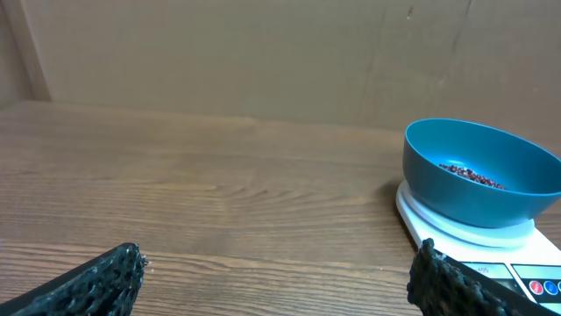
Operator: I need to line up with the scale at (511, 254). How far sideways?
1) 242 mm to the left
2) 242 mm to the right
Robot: 2
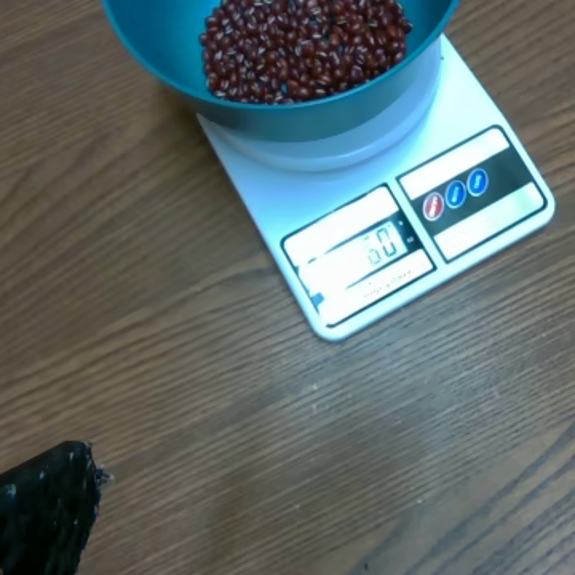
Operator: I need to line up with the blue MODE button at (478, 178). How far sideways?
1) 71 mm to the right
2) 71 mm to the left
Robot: 1
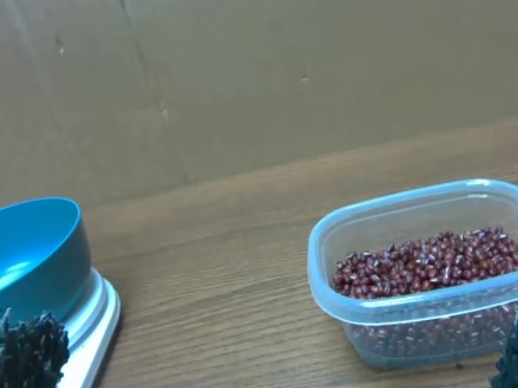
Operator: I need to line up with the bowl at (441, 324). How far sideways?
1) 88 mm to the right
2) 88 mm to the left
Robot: 1
